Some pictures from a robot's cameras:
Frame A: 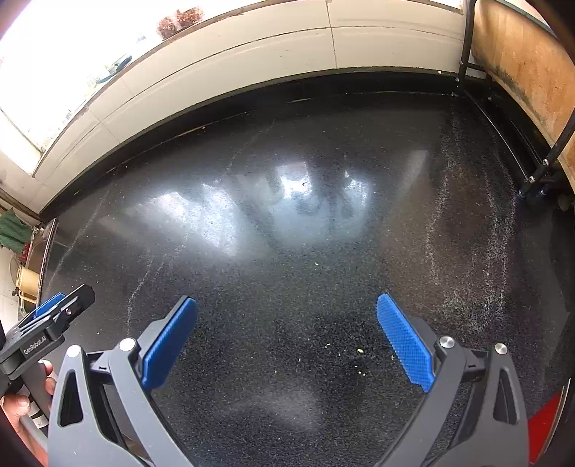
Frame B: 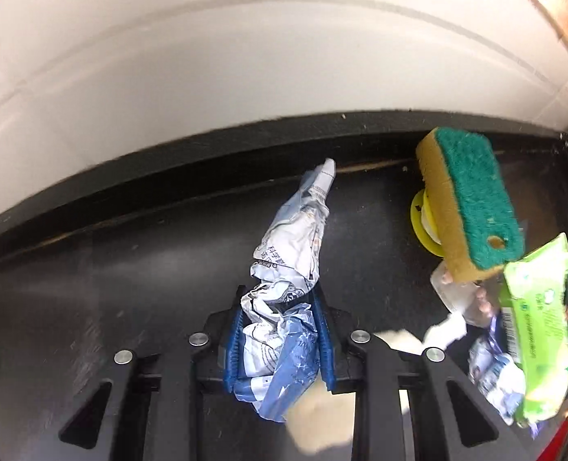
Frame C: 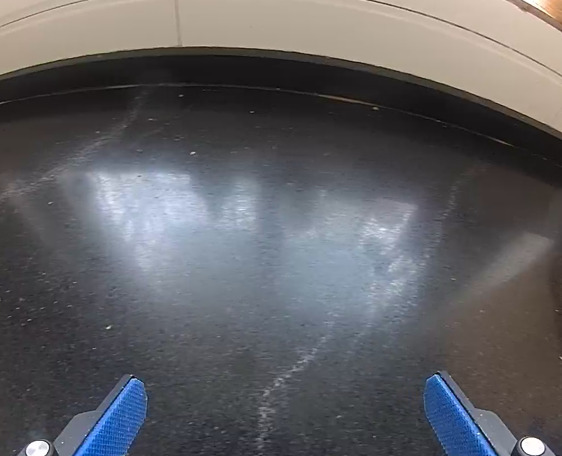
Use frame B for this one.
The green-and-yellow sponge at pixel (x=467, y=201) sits 13.2 cm from the camera.
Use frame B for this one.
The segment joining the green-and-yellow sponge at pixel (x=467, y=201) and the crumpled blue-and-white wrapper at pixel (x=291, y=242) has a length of 12.1 cm.
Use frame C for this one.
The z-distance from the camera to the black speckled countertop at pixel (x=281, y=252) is 27.1 cm.
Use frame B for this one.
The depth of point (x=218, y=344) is 7.6 cm.
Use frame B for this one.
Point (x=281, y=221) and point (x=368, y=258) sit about 9.6 cm from each other.
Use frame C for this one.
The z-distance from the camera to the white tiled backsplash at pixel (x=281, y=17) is 33.1 cm.
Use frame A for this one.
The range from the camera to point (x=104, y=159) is 42.5 cm.
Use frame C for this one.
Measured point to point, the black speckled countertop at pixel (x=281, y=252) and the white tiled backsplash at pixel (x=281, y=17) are 26.1 cm apart.
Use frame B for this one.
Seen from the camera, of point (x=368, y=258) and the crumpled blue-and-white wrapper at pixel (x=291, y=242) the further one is point (x=368, y=258).
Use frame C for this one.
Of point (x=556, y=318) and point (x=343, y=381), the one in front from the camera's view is point (x=343, y=381).
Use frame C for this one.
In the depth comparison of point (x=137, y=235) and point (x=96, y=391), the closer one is point (x=96, y=391).
